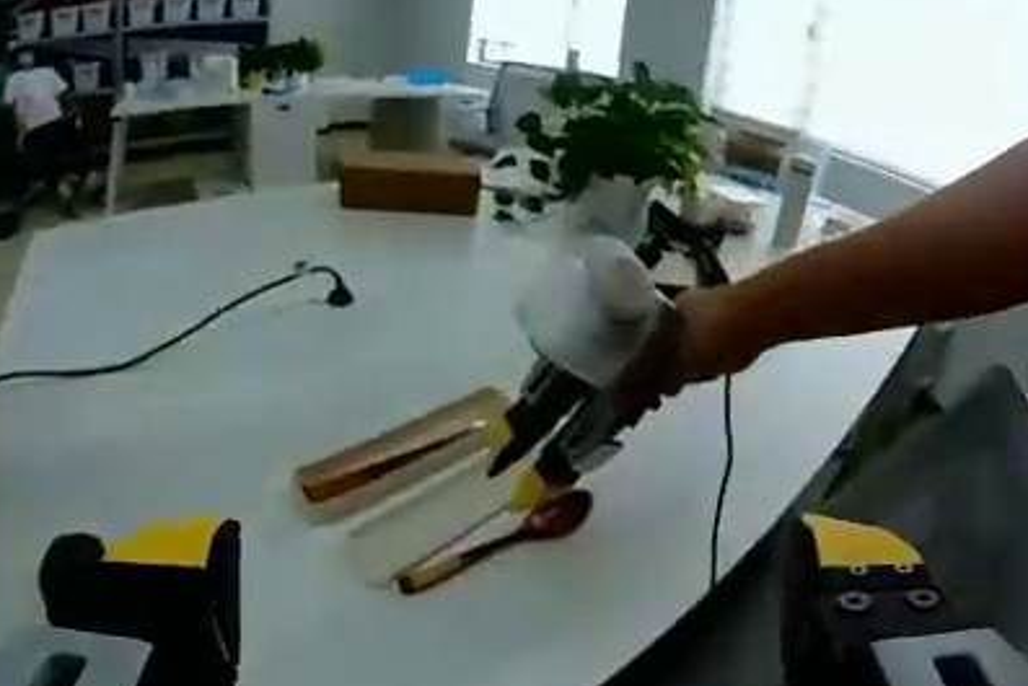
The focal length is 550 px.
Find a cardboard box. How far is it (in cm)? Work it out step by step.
Pixel: (376, 179)
Opposite edges: (341, 177), (481, 186)
Span in pixels = sqrt((481 - 341)**2 + (186 - 177)**2) = 140 px
Physical span ~ 29.8 cm
Depth = focal length * physical span / span in pixels = 550 * 29.8 / 140 = 117.1 cm
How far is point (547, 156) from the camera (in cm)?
109.7
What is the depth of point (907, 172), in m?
2.032
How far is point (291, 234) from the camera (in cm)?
94.8
